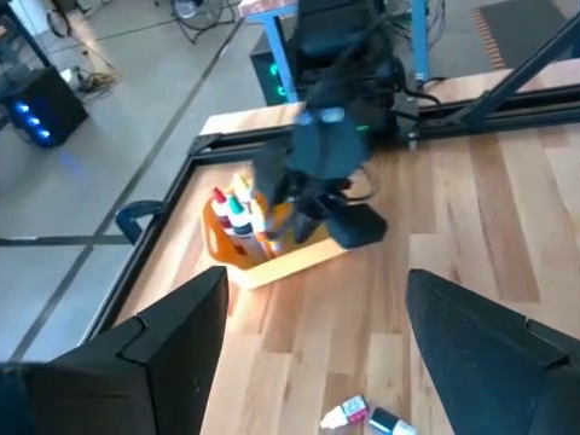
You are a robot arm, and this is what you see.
**How far would I have to move to get from the surface at x=214, y=344 to the surface at x=155, y=315 in a straight line?
(A) 1.0 inches
(B) 0.5 inches
(C) 1.9 inches
(D) 3.6 inches**
A

**distance camera the surface at x=76, y=75
(A) 157.0 inches
(B) 82.4 inches**
A

**How far does the surface at x=74, y=255 lie from the point of view of this shot?
(A) 182.8 inches
(B) 83.4 inches
(C) 17.4 inches
(D) 38.1 inches**
B

**Along the viewing direction, how far away is the surface at x=324, y=128?
(A) 12.6 inches
(B) 9.0 inches
(C) 17.7 inches**
A

**Determine whether the surface at x=214, y=344 is located at a distance greater than 7 inches from the camera.
(A) Yes
(B) No**
B

**What is the distance between the camera and the surface at x=196, y=63?
(A) 304.6 inches
(B) 143.5 inches
(C) 67.6 inches**
B

**Say whether the surface at x=399, y=312 is located less than 7 inches from the camera that shot this.
(A) Yes
(B) No**
B

